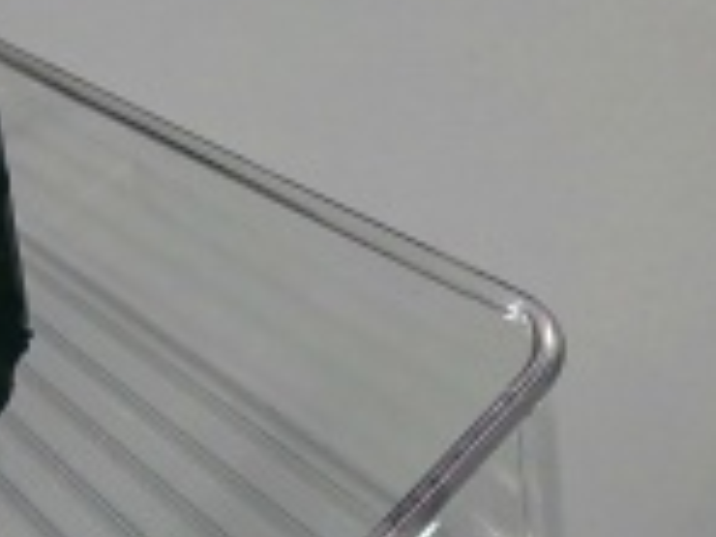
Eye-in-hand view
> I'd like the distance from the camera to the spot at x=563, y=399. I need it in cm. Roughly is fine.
21
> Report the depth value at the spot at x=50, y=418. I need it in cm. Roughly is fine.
23
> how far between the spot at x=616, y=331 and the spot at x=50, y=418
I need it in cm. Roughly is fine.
12
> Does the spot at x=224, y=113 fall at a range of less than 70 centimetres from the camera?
yes
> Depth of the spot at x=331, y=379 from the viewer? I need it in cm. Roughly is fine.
22
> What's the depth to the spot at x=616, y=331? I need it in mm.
217
